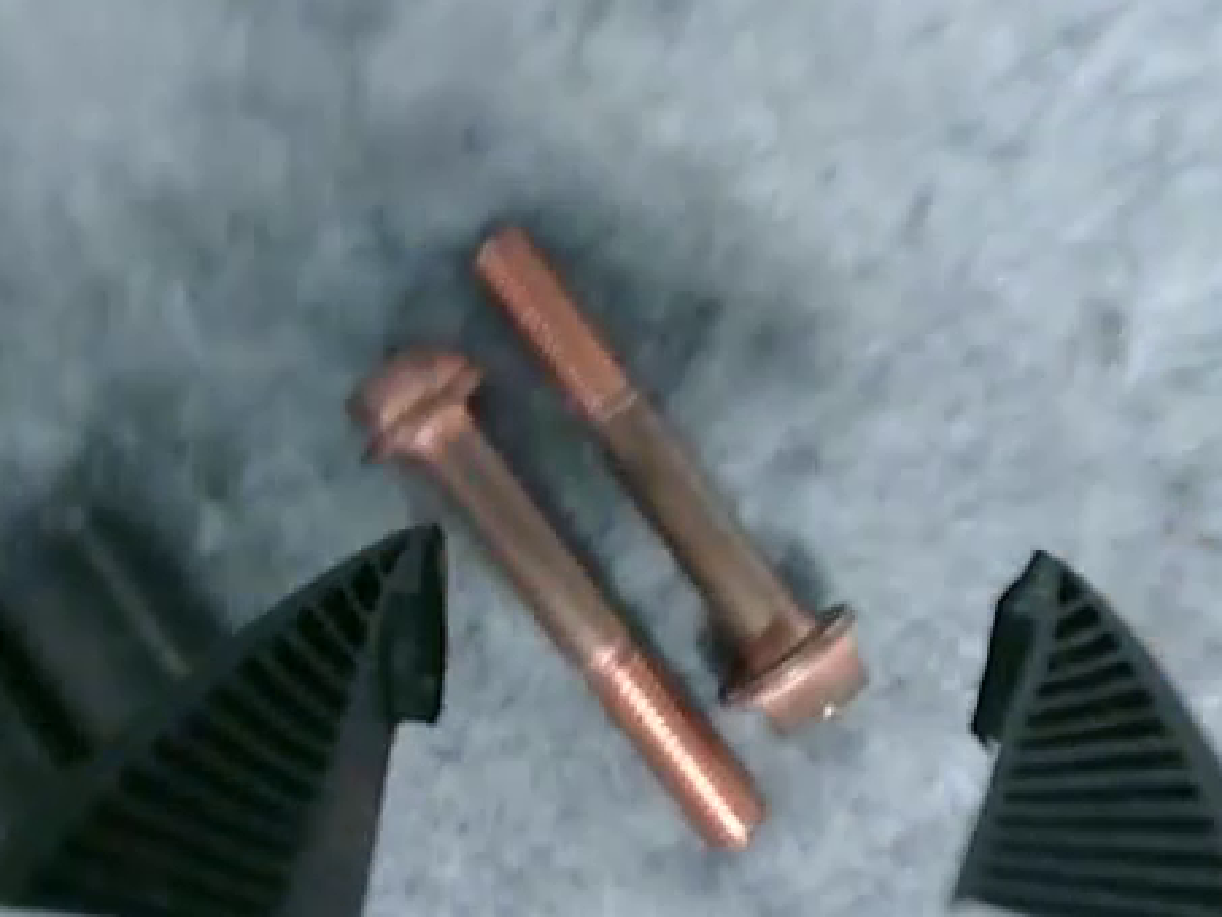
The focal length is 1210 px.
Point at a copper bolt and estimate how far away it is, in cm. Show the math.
Pixel: (408, 403)
Endpoints: (386, 367), (761, 805)
Size in the image = √((761 - 386)² + (805 - 367)²) = 577 px
Physical size ≈ 7.3 cm
Distance from the camera = focal length × physical size / size in the image = 1210 × 7.3 / 577 = 15.3 cm
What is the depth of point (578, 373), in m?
0.16
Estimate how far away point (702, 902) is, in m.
0.15
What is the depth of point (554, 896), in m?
0.15
